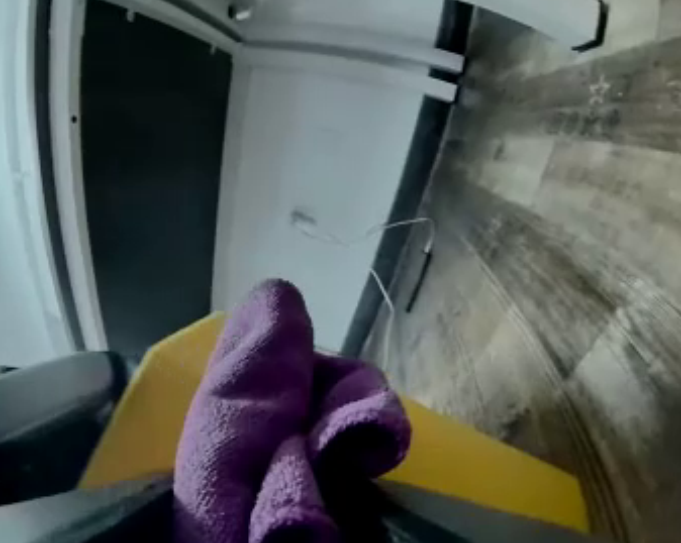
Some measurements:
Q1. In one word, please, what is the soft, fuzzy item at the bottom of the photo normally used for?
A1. Cleaning

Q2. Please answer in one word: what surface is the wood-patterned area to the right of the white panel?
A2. Floor

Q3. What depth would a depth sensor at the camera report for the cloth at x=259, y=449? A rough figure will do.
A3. About 84 millimeters.

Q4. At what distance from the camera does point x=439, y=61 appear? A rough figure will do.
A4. I'd say 872 millimeters.

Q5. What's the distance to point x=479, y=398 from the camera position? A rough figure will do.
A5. 357 millimeters, roughly.

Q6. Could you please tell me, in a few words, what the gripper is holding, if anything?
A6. A purple cloth

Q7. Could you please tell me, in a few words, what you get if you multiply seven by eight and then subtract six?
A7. The result is fifty

